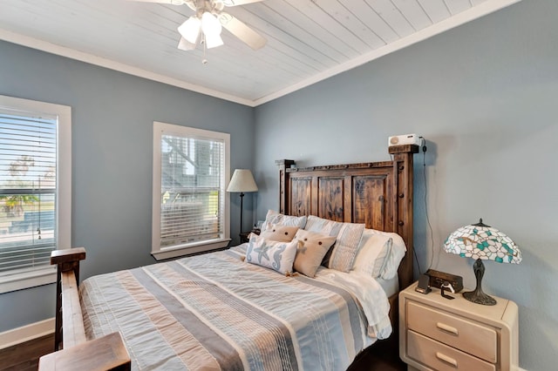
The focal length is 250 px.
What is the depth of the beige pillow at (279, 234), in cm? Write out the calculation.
Edge pixels: (262, 232), (295, 234)
Physical size: about 31.4 cm
Size in the image = sqrt((295 - 262)^2 + (234 - 232)^2) = 33 px
Distance from the camera = focal length * physical size / size in the image = 250 * 31.4 / 33 = 237.9 cm
